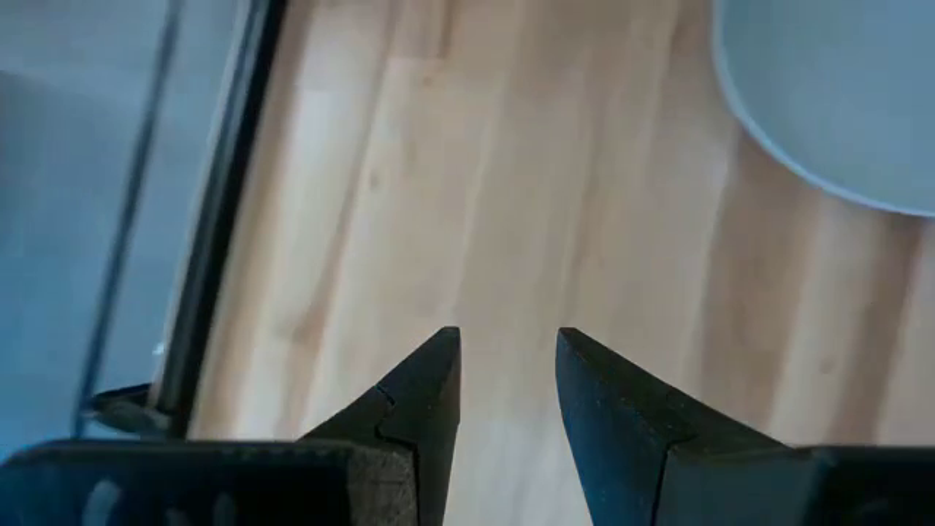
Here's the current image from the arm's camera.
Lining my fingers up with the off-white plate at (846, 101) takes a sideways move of 17.8 centimetres to the right.
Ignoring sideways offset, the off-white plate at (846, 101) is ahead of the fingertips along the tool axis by 15.3 centimetres.
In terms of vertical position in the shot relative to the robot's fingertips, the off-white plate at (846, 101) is further up.
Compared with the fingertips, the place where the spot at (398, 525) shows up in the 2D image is lower.
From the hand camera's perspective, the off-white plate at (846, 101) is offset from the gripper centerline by 5.3 centimetres up.
